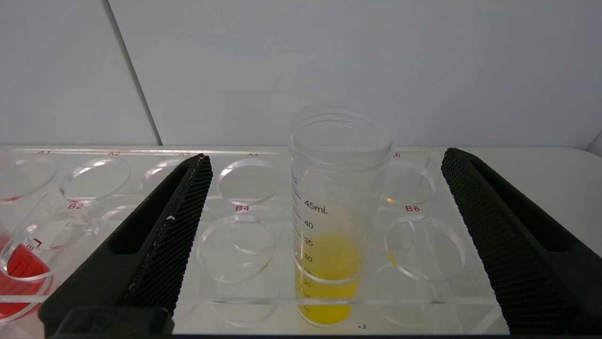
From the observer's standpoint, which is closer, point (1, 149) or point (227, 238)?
point (227, 238)

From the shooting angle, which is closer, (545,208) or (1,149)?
(545,208)

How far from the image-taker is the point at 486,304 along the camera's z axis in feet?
0.572

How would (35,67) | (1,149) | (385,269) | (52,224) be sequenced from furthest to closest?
(1,149) > (35,67) > (52,224) > (385,269)

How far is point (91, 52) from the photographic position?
0.224 meters

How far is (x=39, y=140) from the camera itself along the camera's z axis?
280mm

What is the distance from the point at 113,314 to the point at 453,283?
18.2 cm

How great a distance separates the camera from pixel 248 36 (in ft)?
0.712

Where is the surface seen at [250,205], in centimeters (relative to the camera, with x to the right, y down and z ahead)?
(-3.7, 2.3, 22.0)

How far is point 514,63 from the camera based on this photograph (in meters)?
0.232

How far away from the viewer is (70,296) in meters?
0.065

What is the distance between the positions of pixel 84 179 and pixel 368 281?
0.773ft

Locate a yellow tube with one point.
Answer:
(336,226)

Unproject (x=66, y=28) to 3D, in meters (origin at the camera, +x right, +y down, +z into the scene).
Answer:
(-0.167, -0.102, 0.214)

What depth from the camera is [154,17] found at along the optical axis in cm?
20.8

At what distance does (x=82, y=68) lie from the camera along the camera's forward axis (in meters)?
0.233

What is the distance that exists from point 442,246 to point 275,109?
0.163 m

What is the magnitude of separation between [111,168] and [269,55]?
16.5 centimetres
